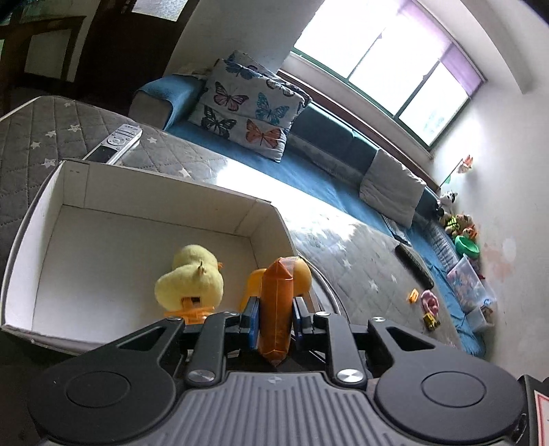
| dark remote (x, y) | <415, 266> |
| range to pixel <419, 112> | 2323 millimeters |
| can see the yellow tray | No |
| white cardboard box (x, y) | <86, 192> |
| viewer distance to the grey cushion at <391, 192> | 1906 millimeters |
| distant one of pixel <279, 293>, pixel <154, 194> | Pixel <154, 194> |
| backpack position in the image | Not in this picture |
